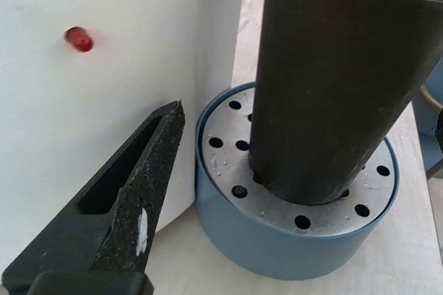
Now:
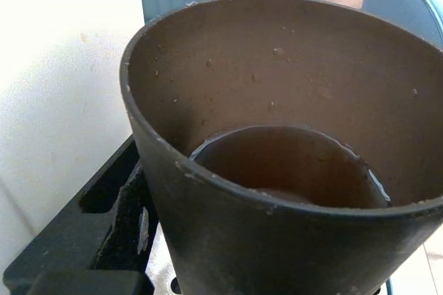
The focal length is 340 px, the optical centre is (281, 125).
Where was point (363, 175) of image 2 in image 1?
hidden
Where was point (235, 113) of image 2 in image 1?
hidden
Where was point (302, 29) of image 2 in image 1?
out of view
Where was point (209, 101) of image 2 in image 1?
hidden
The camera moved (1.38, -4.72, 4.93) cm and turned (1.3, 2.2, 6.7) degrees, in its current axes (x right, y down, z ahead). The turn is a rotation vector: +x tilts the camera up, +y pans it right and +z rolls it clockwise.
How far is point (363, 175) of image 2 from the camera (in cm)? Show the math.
Match in image 1: hidden, so can't triangulate
Depth ≈ 12.6 cm
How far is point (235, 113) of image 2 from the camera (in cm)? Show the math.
Match in image 1: hidden, so can't triangulate
Depth ≈ 12.3 cm
